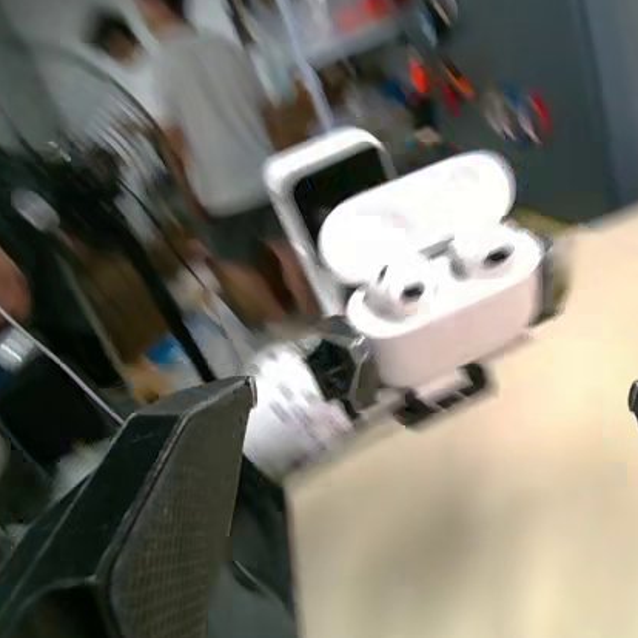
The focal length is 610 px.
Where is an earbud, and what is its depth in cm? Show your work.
Location: (402, 285)
Edges: (381, 272), (426, 302)
Size in the image = sqrt((426 - 381)^2 + (302 - 272)^2) = 54 px
True size ≈ 1.8 cm
Depth = focal length * true size / size in the image = 610 * 1.8 / 54 = 20.3 cm
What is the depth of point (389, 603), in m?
0.345
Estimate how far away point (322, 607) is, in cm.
35.9
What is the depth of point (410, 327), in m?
0.198
